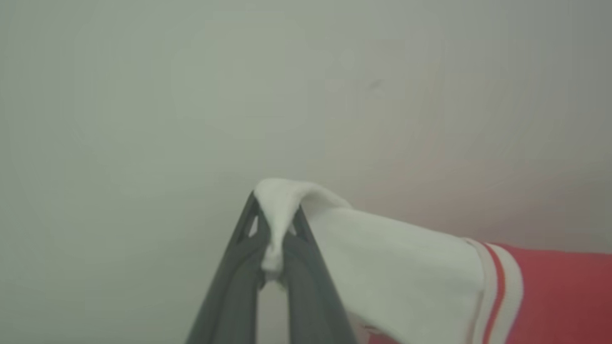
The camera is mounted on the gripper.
- more remote of point (41, 174) and point (46, 327): point (46, 327)
- real distance point (46, 339) to point (322, 63) (cm): 45.2
- farther from camera (point (46, 339) vs point (40, 116)): point (46, 339)
- point (322, 63) compared to point (121, 336), nearer: point (322, 63)
- point (160, 27) observed depth (cm): 22.6
- distance between point (40, 116) and point (41, 174) (cm): 6.0
